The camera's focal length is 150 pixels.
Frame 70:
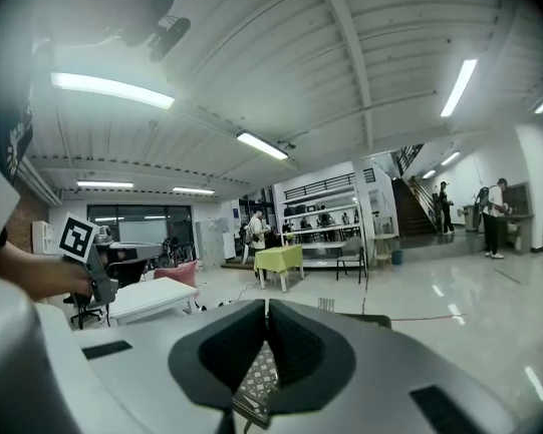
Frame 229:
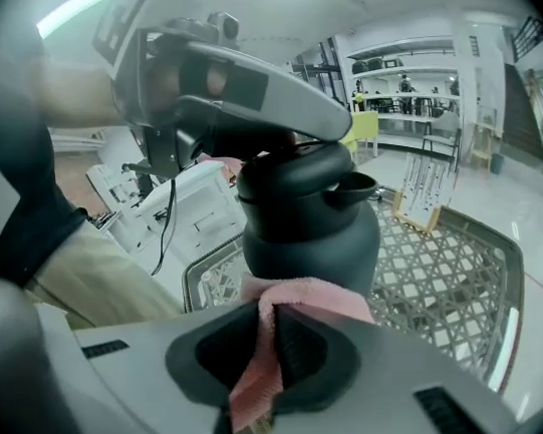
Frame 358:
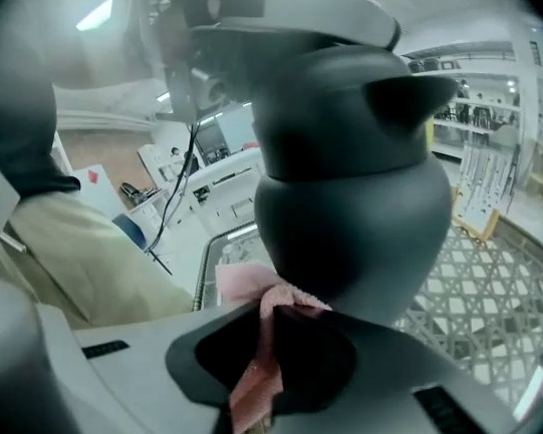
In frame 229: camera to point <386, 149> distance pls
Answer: 7.7 feet
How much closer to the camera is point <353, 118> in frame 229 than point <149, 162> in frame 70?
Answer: 3.0 feet
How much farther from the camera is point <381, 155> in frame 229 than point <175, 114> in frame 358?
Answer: 6.8 feet
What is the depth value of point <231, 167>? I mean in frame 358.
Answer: 2.8 feet
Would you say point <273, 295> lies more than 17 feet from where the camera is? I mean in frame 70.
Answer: nope
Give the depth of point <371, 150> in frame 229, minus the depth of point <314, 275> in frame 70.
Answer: -2.3 feet
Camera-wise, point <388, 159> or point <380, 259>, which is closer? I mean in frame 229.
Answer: point <380, 259>
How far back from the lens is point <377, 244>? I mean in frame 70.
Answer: 9.2 feet
